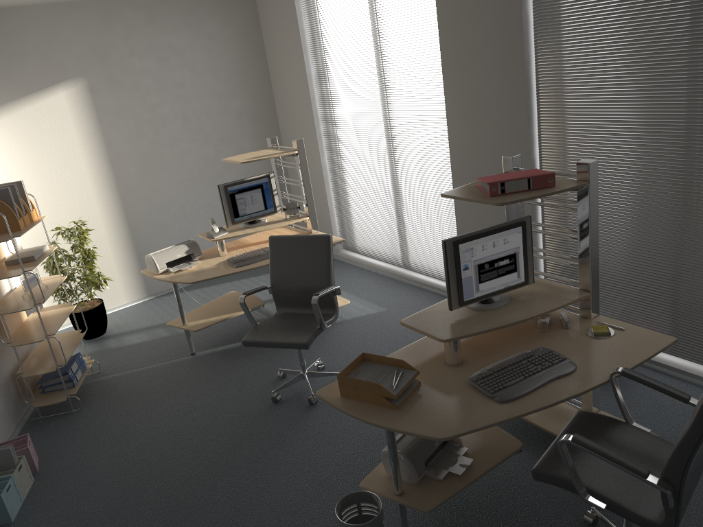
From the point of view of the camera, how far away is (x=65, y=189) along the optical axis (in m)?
5.90

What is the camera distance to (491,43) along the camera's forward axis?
4227mm

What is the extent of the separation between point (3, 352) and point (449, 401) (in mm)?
3440

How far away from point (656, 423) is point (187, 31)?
5518 millimetres

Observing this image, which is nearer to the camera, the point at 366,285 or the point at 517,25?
the point at 517,25

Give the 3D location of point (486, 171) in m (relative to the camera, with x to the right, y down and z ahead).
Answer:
(1.03, -0.70, 4.65)

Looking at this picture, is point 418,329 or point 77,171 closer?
point 418,329

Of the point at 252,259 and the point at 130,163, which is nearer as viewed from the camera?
the point at 252,259

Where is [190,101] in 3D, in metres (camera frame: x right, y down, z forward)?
(-1.70, -1.71, 6.43)

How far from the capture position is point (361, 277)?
20.5 feet

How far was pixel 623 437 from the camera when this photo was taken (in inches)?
102

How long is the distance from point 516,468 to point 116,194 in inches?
187

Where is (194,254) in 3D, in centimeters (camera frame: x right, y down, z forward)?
(-132, -7, 513)

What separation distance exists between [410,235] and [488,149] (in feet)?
4.77

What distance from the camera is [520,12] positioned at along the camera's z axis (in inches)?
156

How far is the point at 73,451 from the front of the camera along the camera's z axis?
160 inches

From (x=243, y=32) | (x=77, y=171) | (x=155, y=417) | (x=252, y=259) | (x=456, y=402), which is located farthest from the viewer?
(x=243, y=32)

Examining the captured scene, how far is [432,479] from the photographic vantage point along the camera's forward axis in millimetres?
2890

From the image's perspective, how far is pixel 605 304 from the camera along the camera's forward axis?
13.8 ft

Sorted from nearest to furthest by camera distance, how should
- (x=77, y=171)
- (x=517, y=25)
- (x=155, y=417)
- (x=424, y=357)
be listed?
(x=424, y=357), (x=517, y=25), (x=155, y=417), (x=77, y=171)

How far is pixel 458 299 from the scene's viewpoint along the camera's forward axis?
3.06 metres

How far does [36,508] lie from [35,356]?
1.43m

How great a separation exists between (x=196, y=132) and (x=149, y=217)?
3.44ft
